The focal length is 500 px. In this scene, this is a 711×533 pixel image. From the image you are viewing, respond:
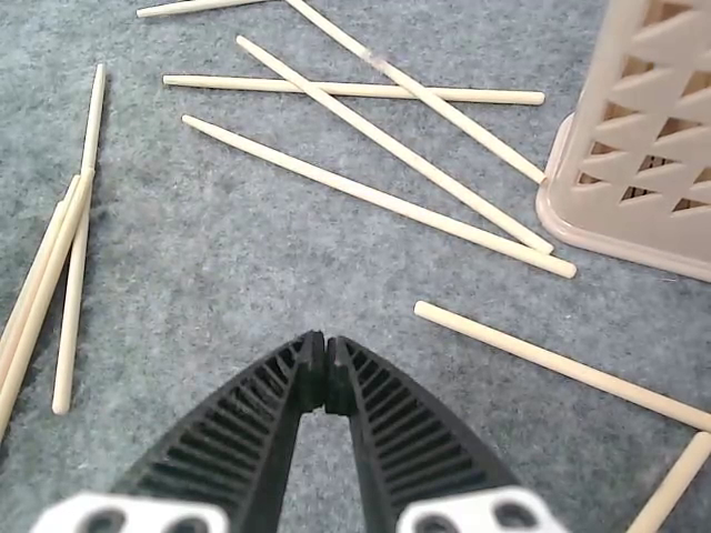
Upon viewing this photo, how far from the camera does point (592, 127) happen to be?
15.1 centimetres

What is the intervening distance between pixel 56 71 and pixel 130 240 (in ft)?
0.46

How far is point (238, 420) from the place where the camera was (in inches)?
3.78

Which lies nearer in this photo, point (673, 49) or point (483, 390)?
point (673, 49)

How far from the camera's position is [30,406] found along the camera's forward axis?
189 mm

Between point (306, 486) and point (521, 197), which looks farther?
point (521, 197)

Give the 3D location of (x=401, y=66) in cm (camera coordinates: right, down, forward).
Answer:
(1.8, -10.2, 25.6)

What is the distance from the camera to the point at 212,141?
0.805 ft

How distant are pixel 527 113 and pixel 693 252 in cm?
9.4

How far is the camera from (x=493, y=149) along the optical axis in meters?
0.22

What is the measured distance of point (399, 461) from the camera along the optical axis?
8.7 cm

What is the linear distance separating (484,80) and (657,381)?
0.15m

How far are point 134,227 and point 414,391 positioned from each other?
6.74 inches

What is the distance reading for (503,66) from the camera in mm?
247

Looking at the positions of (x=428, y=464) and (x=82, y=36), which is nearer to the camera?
(x=428, y=464)

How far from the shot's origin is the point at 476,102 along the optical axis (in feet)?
0.78

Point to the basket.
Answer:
[654,146]

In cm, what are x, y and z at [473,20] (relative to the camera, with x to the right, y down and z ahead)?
(5.7, -13.0, 26.6)
